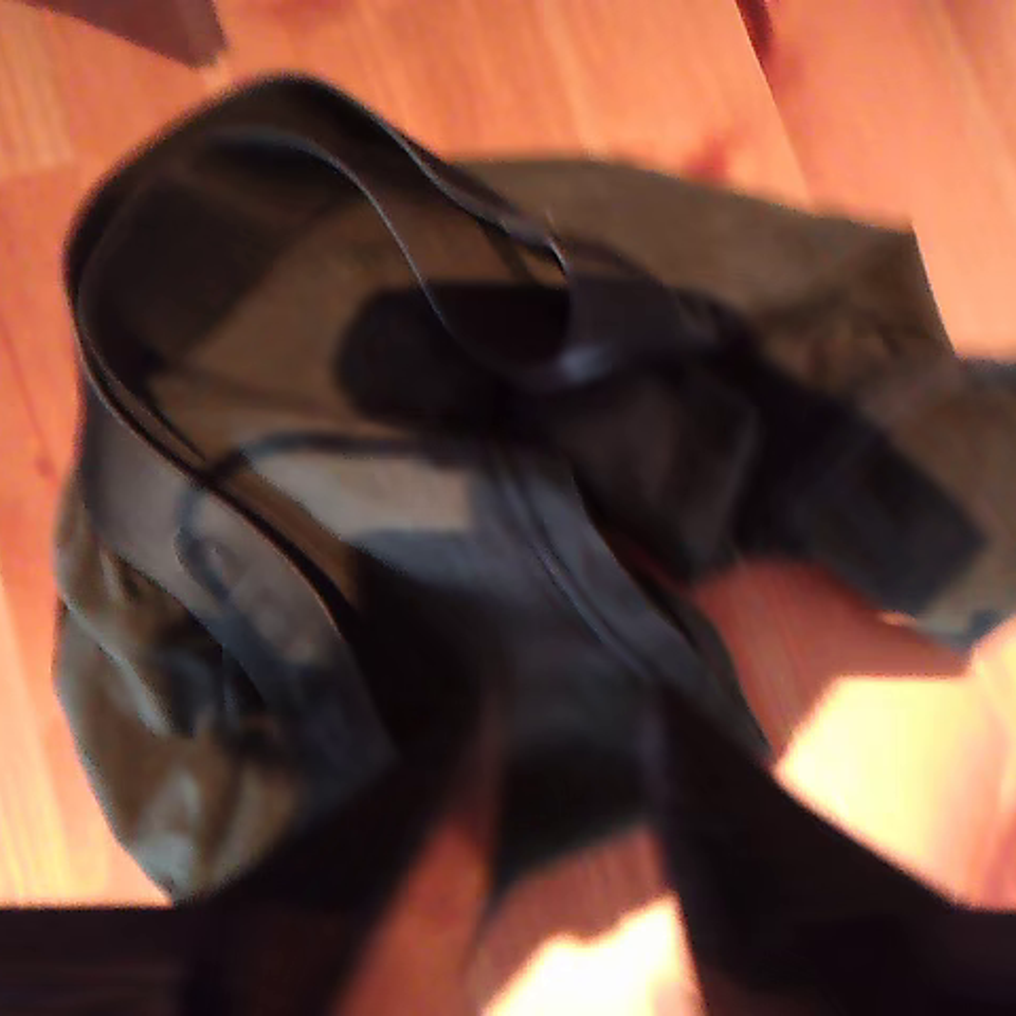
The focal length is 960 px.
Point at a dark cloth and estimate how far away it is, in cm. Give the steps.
Position in the image: (386, 375)
Edges: (59, 641), (893, 231)
Size in the image = √((893 − 59)² + (641 − 231)²) = 929 px
Real size ≈ 23.6 cm
Distance from the camera = focal length × real size ÷ size in the image = 960 × 23.6 ÷ 929 = 24.4 cm
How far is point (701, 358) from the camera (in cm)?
23.3
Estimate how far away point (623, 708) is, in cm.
22.4
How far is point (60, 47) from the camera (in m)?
0.27
